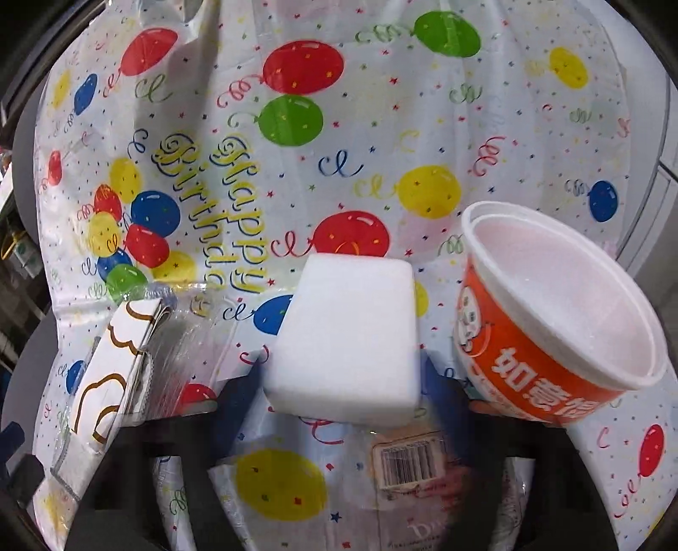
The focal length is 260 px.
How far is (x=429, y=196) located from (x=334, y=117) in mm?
83

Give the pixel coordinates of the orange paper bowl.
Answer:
(558, 326)

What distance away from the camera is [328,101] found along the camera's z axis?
0.132m

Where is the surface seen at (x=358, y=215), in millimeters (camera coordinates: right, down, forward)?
(12, -50, 175)

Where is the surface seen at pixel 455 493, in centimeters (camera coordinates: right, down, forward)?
(5.6, 10.1, 8.9)

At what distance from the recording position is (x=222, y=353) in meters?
0.158

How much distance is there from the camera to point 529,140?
0.137 meters

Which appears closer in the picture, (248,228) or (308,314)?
(308,314)

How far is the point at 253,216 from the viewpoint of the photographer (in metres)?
0.177

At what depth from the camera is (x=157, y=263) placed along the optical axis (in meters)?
0.184

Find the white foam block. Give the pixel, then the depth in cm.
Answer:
(345, 340), 11.6 cm

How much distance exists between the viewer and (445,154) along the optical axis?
0.150 metres

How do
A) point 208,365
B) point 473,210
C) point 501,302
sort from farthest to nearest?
point 208,365 > point 473,210 > point 501,302

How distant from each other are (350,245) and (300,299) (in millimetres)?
65

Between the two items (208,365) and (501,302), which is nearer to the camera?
(501,302)

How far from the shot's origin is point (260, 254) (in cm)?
19.1

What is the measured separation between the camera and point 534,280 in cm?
15.1

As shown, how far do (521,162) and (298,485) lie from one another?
25.4 centimetres

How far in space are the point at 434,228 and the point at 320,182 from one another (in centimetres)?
8.6
